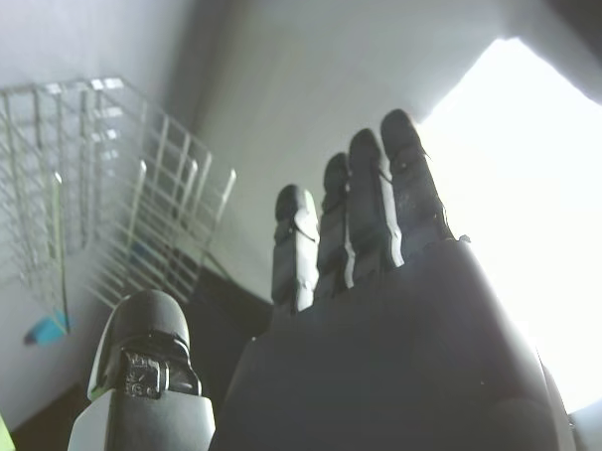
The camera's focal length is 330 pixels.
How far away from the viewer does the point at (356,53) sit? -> roughly 0.399 m
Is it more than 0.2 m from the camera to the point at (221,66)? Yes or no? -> yes
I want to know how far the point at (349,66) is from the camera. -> roughly 0.408 m
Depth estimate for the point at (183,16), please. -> roughly 0.379 m
